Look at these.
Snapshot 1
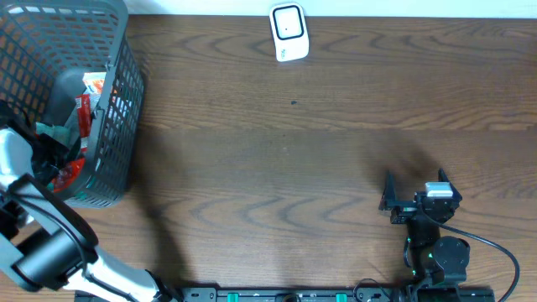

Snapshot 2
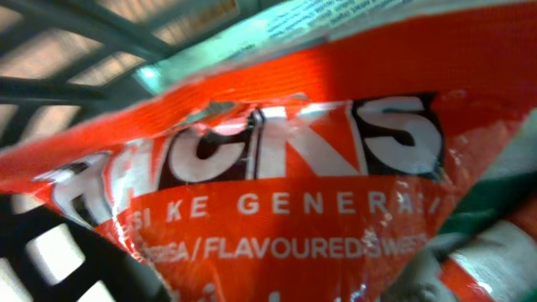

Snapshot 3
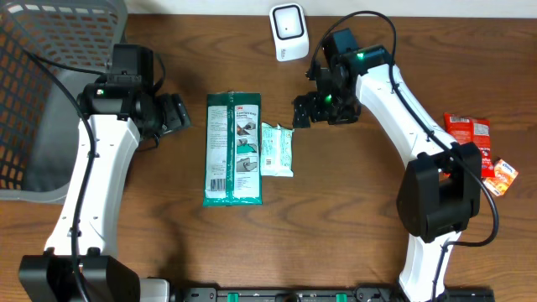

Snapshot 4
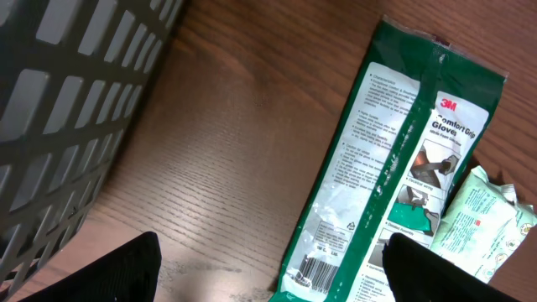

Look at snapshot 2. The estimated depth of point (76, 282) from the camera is 10.6 centimeters.
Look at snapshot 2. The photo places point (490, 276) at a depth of 10.3 centimeters.
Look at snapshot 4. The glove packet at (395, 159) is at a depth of 26.0 centimeters.
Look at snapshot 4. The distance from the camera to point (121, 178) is 26.0 centimeters.
